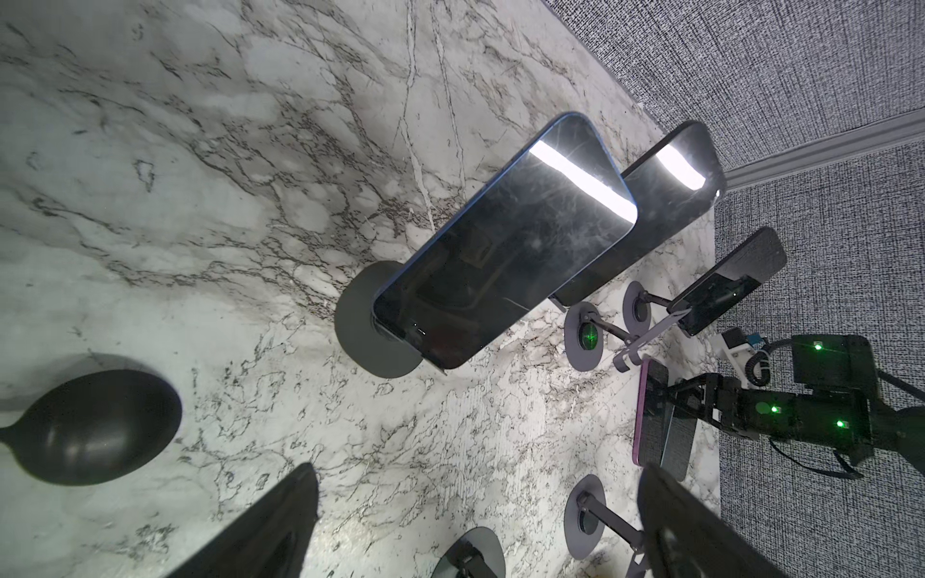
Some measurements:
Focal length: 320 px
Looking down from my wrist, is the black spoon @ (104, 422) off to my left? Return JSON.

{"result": true}

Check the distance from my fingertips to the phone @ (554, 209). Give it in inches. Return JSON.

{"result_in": 4.6}

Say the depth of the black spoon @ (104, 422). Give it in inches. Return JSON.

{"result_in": 5.8}

